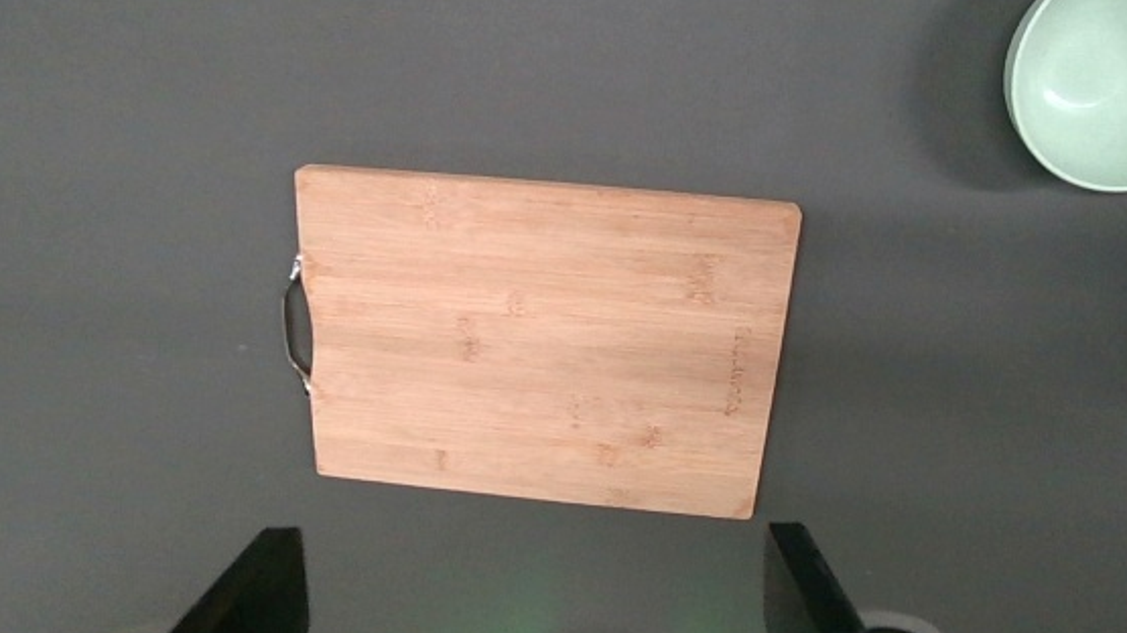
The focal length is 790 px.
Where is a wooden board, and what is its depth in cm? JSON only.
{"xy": [528, 339], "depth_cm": 54.4}
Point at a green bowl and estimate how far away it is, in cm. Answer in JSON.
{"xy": [1119, 55], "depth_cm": 45.6}
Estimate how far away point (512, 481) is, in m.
0.586
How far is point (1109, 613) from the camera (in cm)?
59.0
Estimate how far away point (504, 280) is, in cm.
53.2
